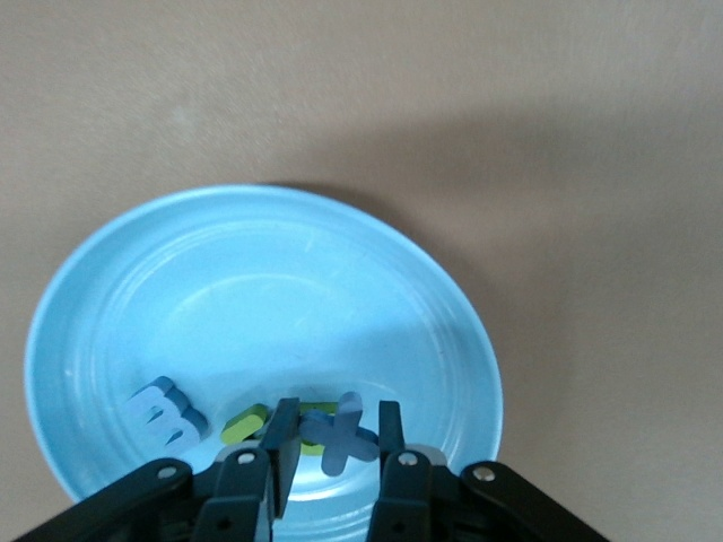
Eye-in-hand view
The point at 529,210 to the point at 390,377, how far (inches)? Answer in JSON.
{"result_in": 3.7}

Tell me the distance between the camera and the point at 418,392. I need it in inches. Answer in JSON.
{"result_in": 7.7}

Find the depth of the point at 416,413. I need it in inches. Answer in JSON.
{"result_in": 7.9}

how far the point at 357,120 from the point at 476,446
I need it in inches. Answer in JSON.
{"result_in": 5.7}

Work out how far the point at 418,392 is from the point at 416,413. I need it in inches. Answer in JSON.
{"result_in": 0.4}

Compute the depth of the point at 390,377 in camera coordinates. I need it in inches. Answer in JSON.
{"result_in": 7.7}

